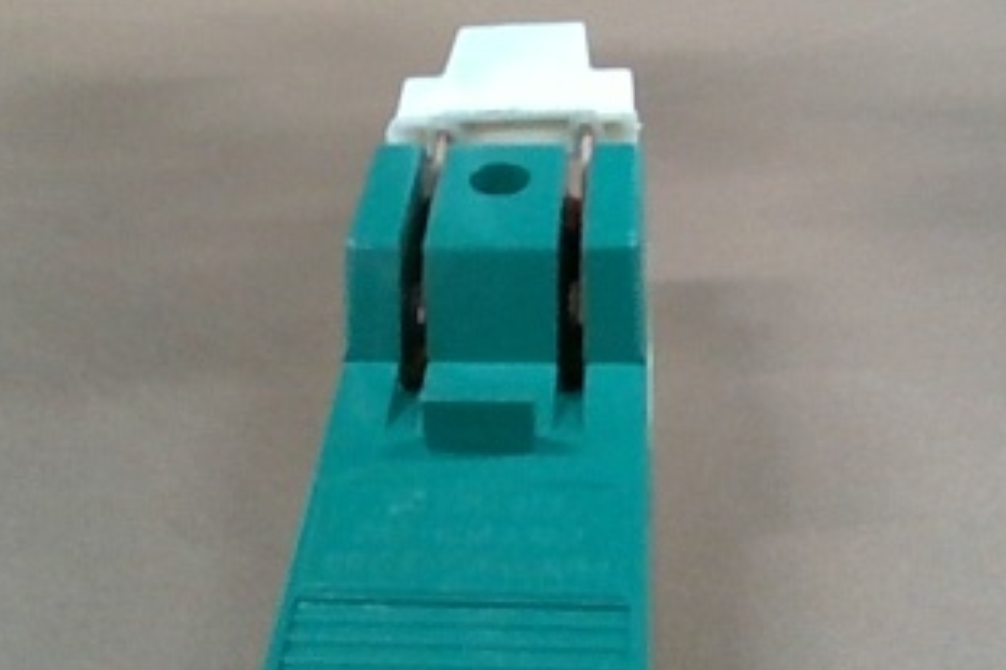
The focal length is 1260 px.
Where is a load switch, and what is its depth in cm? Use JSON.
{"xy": [467, 597], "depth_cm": 14.2}
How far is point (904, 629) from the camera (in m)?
0.176
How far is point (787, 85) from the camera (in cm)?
29.8
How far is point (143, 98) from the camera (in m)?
0.307
